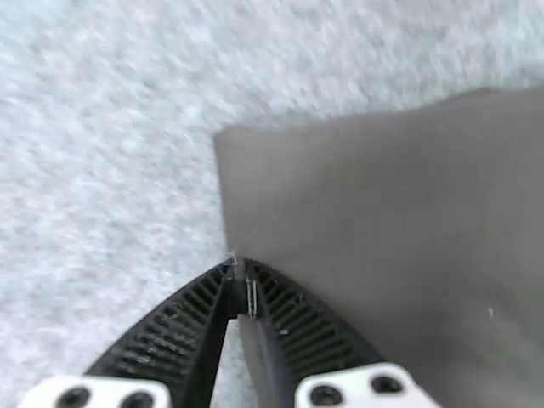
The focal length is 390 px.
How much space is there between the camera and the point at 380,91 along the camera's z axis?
0.14m

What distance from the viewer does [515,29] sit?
14.1 cm

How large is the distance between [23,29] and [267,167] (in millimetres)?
89

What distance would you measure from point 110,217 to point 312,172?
6.9 centimetres

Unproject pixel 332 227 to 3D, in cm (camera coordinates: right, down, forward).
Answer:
(2.4, 0.9, 13.0)

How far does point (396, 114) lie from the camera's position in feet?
0.44

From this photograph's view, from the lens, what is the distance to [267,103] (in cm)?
13.3

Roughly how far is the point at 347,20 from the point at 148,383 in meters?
0.12

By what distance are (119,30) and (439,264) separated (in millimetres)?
132

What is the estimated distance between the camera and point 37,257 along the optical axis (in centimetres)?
12.8

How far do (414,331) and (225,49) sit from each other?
11.5 cm

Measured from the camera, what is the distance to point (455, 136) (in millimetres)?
132

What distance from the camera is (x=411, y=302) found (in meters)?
0.13

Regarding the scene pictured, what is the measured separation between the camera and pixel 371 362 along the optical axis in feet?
0.27

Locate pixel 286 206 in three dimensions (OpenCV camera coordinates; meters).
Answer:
(0.008, 0.002, 0.129)

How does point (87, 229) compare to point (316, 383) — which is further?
point (87, 229)

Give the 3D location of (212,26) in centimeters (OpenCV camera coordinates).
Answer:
(-1.7, -5.8, 12.9)

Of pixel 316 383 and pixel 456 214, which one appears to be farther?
pixel 456 214

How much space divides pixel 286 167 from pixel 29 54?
9.0 cm

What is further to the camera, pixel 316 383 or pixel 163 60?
pixel 163 60

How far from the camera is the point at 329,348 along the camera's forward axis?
8.6 centimetres
